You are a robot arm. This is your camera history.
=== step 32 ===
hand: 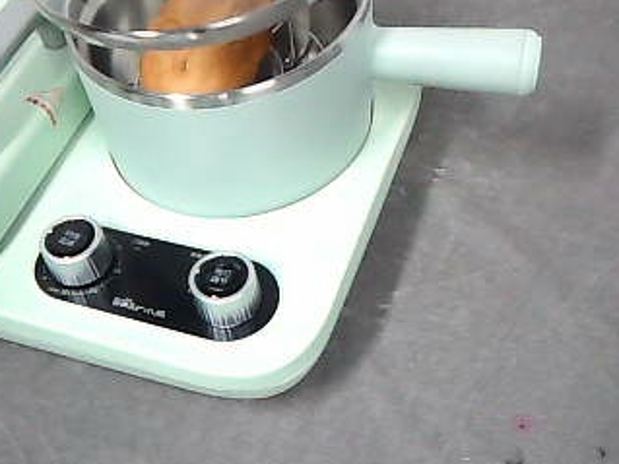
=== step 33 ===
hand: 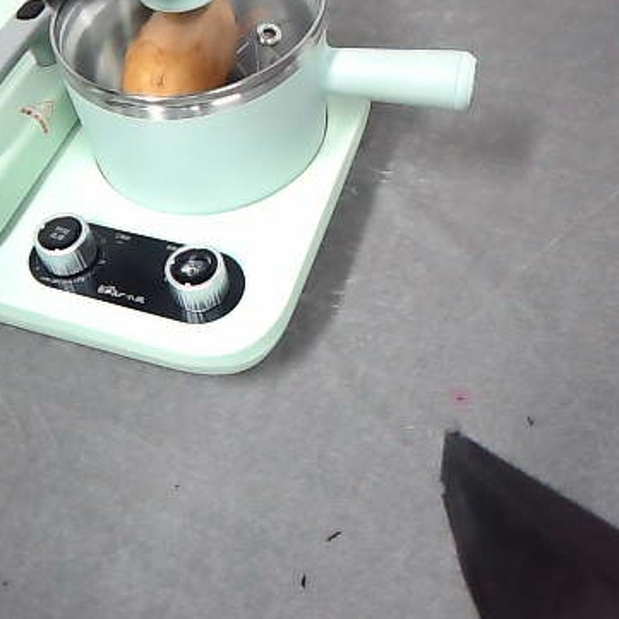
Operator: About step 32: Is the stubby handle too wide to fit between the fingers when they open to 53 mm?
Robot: Nope.
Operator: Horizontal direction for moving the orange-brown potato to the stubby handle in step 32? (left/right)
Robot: Right.
